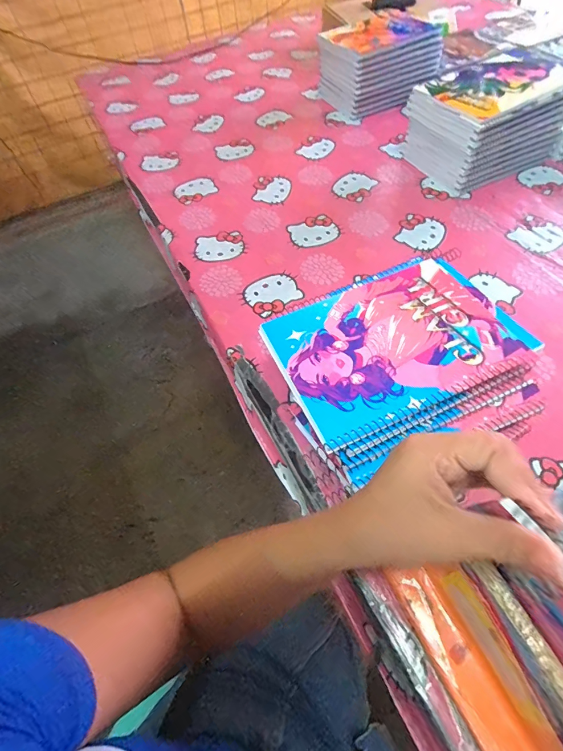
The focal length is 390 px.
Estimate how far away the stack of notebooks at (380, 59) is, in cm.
83.4
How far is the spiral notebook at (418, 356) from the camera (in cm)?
36.9
